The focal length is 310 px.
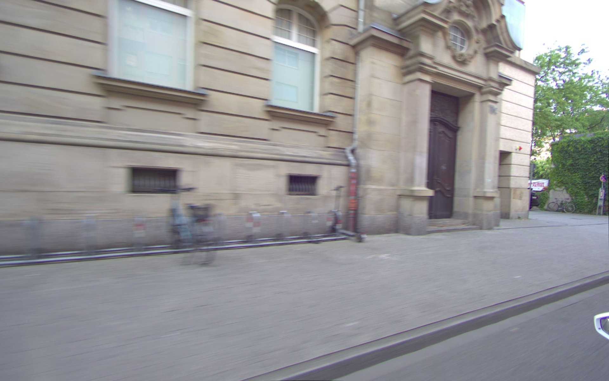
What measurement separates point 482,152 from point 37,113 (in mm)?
11556

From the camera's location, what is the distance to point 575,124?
28.6 metres

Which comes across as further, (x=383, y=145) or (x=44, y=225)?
(x=383, y=145)

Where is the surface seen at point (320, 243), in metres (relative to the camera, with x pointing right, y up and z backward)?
(0.30, -1.06, -6.81)

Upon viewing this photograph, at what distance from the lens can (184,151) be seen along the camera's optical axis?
6.37m

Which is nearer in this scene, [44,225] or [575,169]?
[44,225]

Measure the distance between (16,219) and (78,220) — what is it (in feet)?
2.69

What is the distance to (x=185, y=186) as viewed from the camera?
20.9 feet

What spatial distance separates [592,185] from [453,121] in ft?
60.2

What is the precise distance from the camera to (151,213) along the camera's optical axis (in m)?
6.00

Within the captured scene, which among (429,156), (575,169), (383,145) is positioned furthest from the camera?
(575,169)

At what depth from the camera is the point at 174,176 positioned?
660 cm

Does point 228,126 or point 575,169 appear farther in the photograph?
point 575,169

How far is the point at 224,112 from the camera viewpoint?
7031 mm

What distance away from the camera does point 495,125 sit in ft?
38.1

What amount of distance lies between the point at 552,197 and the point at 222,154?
87.0 feet

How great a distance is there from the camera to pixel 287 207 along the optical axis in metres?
7.63

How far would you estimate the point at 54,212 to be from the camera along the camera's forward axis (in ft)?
17.3

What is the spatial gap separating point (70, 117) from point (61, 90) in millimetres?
455

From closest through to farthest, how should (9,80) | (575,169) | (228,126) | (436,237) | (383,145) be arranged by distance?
(9,80) → (228,126) → (436,237) → (383,145) → (575,169)

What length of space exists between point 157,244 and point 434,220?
7708 mm

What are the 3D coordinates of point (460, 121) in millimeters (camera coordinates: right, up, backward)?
(5258, 2328, -10673)

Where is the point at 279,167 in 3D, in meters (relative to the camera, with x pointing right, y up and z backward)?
(-0.66, 0.59, -7.45)
